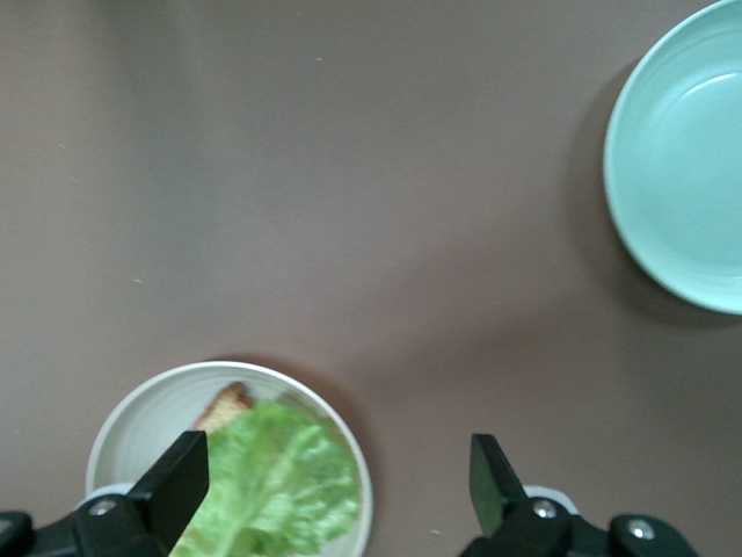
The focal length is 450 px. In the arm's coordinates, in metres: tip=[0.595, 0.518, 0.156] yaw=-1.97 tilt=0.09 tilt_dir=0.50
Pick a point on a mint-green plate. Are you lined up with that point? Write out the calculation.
Mint-green plate: pixel (674, 139)
Spot straight below the gripper: (373, 348)
Error right in the image ~ 0.206 m
Error up in the image ~ 0.143 m
Image right, in the arm's axes = (cos(yaw), sin(yaw)) = (cos(-1.97), sin(-1.97)) = (-0.389, -0.921)
Image up, in the arm's axes = (-sin(yaw), cos(yaw)) = (0.921, -0.389)
Move = error right * image right + error up * image up = 0.206 * (-0.389, -0.921) + 0.143 * (0.921, -0.389) = (0.052, -0.245) m
New position = tip + move = (0.595, 0.518) + (0.052, -0.245) = (0.647, 0.273) m
Length of the move = sqrt(0.052**2 + (-0.245)**2) = 0.250 m
Lined up (within 0.02 m)? 0.250 >= 0.02, so no
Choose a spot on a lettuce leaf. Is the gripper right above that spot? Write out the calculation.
Lettuce leaf: pixel (282, 496)
Spot straight below the gripper: (373, 348)
Error right in the image ~ -0.060 m
Error up in the image ~ -0.092 m
Image right, in the arm's axes = (cos(yaw), sin(yaw)) = (cos(-1.97), sin(-1.97)) = (-0.389, -0.921)
Image up, in the arm's axes = (-sin(yaw), cos(yaw)) = (0.921, -0.389)
Move = error right * image right + error up * image up = -0.060 * (-0.389, -0.921) + (-0.092) * (0.921, -0.389) = (-0.061, 0.091) m
New position = tip + move = (0.595, 0.518) + (-0.061, 0.091) = (0.534, 0.609) m
Length of the move = sqrt((-0.061)**2 + 0.091**2) = 0.110 m
Lined up (within 0.02 m)? 0.110 >= 0.02, so no
